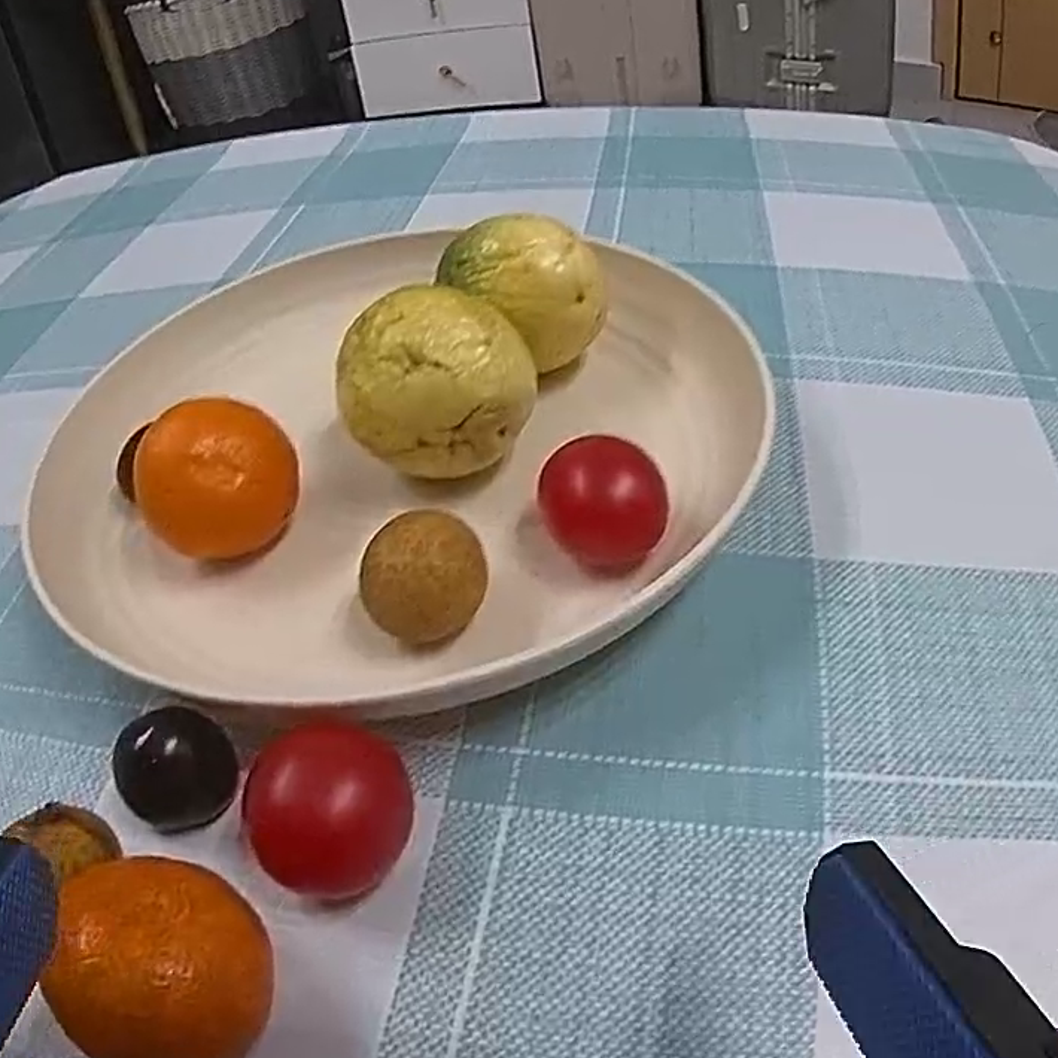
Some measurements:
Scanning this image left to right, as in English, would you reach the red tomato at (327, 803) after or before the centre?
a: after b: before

b: before

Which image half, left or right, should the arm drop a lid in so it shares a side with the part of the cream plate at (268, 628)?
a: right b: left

b: left

